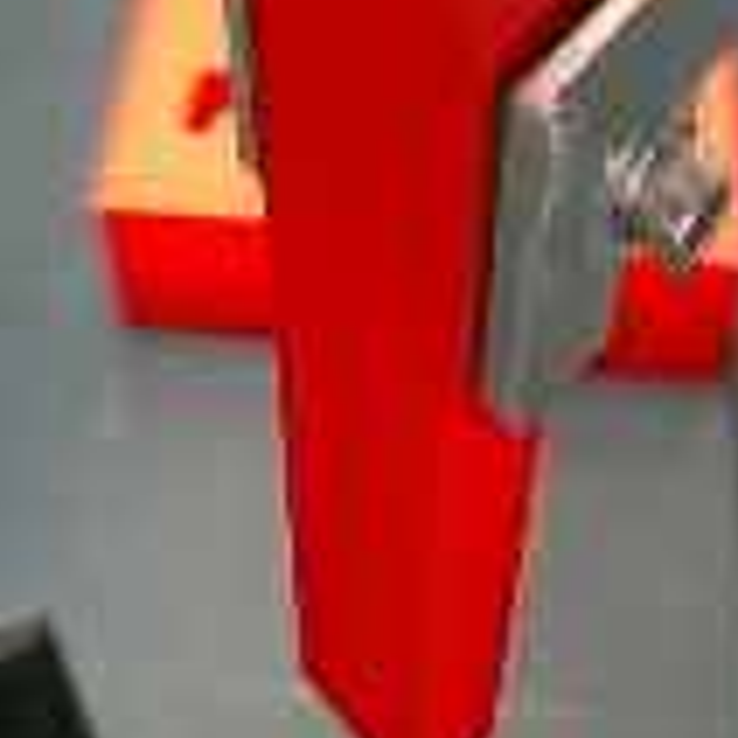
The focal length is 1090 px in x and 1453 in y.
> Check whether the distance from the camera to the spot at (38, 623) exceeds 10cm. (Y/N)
Y
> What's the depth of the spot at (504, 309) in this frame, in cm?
13.1cm
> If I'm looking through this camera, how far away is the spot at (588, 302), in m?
0.134m
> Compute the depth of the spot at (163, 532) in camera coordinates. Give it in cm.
38.1cm
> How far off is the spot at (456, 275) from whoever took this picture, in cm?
13.3cm
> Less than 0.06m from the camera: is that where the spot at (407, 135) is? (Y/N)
N
